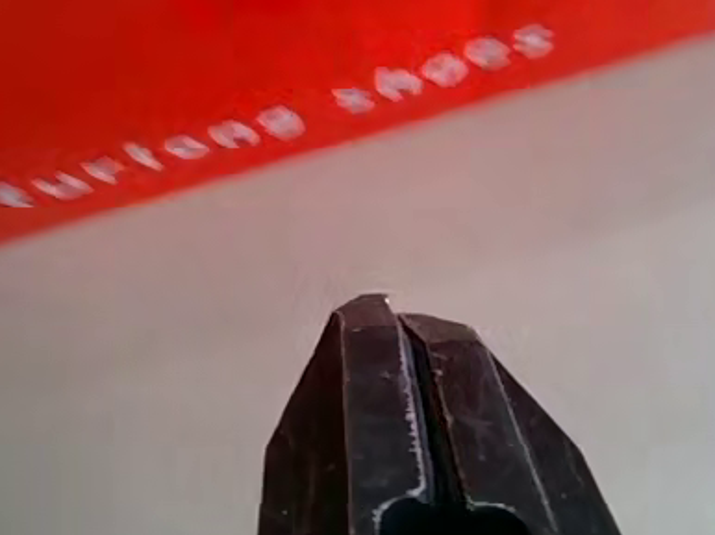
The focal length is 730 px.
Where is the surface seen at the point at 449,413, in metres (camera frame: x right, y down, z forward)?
(0.009, 0.014, 0.071)

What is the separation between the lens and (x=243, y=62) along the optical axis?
0.146 meters

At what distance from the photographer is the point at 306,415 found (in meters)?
0.074

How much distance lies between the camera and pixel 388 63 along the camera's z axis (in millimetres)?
157

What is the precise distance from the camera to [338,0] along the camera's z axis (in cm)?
13.8

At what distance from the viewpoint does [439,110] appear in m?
0.177

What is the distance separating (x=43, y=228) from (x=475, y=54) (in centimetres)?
11.2

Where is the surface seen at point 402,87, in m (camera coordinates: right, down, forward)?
(0.010, -0.040, 0.165)

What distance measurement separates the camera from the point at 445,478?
66 millimetres

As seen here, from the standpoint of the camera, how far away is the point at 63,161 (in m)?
0.161

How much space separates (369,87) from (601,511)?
0.117 meters

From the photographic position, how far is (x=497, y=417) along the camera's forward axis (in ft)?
0.233

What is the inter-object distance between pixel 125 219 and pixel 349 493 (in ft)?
0.412

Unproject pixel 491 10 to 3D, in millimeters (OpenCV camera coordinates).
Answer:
(27, -52, 150)

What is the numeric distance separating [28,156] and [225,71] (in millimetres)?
48

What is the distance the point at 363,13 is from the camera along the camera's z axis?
0.467 feet
